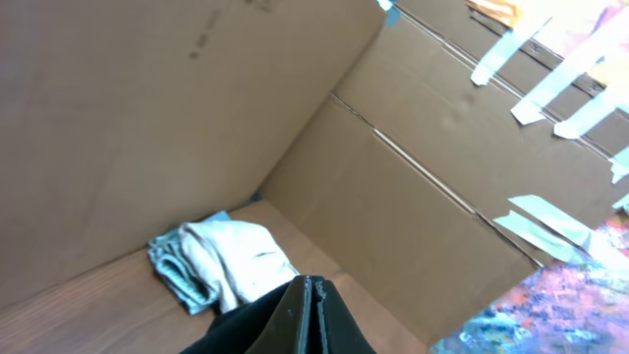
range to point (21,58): 27.9 cm
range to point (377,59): 93.4 cm
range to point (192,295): 69.7 cm
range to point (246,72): 56.4 cm
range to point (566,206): 82.6 cm
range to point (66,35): 29.3 cm
